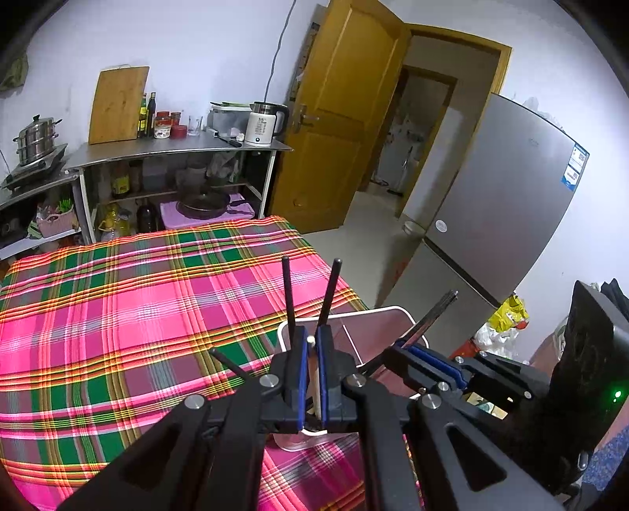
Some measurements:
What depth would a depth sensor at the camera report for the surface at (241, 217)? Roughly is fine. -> 127 centimetres, roughly.
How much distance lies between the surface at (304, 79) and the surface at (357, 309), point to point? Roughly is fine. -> Estimated: 129 centimetres.
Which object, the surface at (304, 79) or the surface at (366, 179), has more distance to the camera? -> I'd go with the surface at (366, 179).
